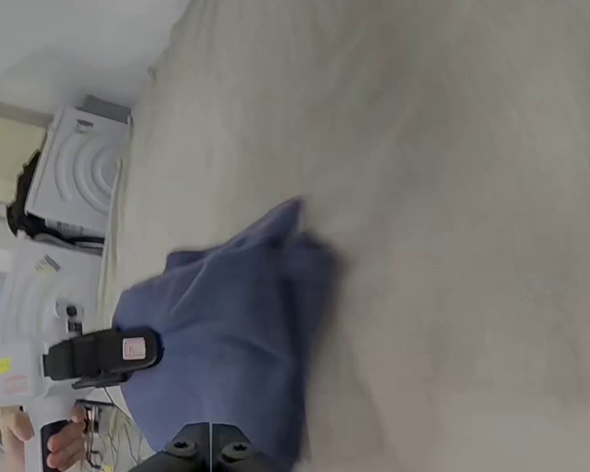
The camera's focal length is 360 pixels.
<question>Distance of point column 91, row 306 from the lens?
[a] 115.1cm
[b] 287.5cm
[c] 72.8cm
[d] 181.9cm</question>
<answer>[a]</answer>
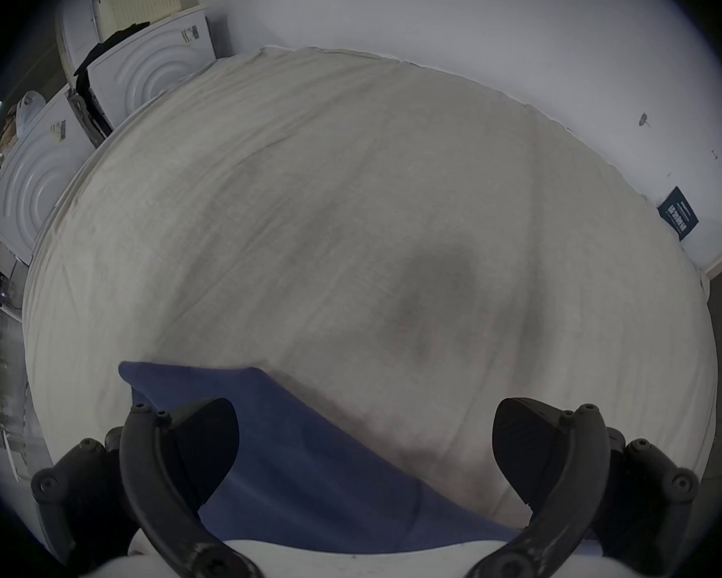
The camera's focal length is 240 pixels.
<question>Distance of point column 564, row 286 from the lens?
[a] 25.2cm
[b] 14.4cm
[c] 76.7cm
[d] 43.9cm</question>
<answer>[b]</answer>
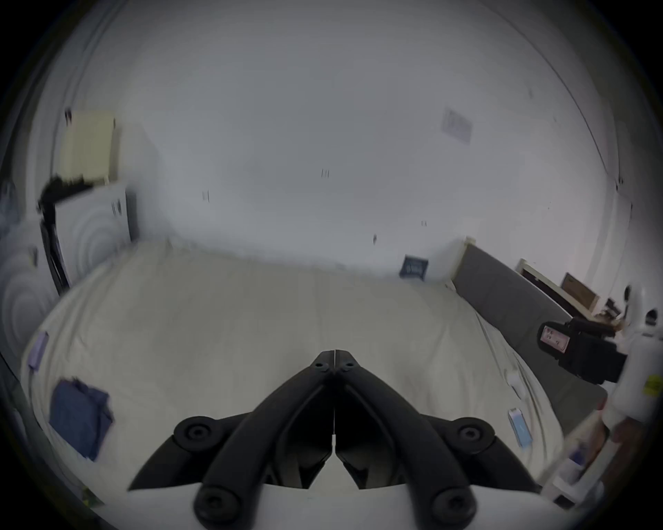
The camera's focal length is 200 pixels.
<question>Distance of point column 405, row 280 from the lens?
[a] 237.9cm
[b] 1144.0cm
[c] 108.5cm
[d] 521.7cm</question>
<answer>[c]</answer>
